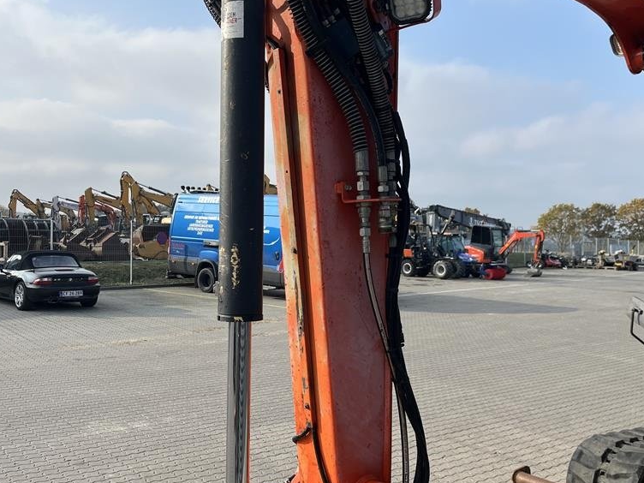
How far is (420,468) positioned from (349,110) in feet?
4.31

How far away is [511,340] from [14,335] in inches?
346

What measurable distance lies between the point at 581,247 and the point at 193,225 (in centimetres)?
4475

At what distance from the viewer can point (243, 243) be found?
2129 mm

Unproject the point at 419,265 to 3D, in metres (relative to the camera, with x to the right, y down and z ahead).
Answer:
(4.24, 1.06, 30.21)

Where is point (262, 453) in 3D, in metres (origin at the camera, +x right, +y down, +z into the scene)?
(-0.49, 1.75, 5.76)

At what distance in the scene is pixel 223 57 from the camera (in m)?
2.20

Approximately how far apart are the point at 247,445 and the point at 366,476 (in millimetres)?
492

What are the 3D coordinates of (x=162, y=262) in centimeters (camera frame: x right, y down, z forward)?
(-619, 81, 2697)

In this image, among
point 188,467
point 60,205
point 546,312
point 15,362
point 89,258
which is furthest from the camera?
point 60,205

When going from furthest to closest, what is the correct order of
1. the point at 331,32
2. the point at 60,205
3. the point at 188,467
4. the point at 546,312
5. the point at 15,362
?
the point at 60,205 → the point at 546,312 → the point at 15,362 → the point at 188,467 → the point at 331,32

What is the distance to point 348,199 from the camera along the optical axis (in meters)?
2.35

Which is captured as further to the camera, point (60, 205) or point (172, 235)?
point (60, 205)

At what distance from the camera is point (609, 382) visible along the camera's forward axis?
9.00 meters

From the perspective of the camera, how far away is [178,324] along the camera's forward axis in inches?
544

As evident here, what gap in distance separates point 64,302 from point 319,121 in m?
15.2

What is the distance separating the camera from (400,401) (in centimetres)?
249

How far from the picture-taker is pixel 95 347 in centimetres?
1117

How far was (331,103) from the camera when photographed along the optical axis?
2.35 meters

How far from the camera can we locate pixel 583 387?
28.3ft

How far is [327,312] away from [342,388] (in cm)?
27

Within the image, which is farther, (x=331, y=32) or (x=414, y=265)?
(x=414, y=265)

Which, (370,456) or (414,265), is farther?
(414,265)
